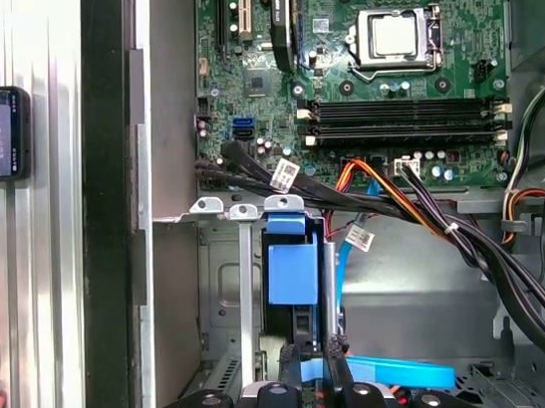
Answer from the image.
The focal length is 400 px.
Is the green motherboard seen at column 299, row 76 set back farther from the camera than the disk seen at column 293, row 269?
Yes

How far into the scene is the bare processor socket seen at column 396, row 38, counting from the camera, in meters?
0.303 meters

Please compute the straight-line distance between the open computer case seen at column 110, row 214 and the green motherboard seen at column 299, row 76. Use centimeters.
20.5 centimeters

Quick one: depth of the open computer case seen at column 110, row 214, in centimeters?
16.1 centimeters

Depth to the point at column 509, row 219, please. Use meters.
0.276 meters

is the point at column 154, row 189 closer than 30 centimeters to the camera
Yes

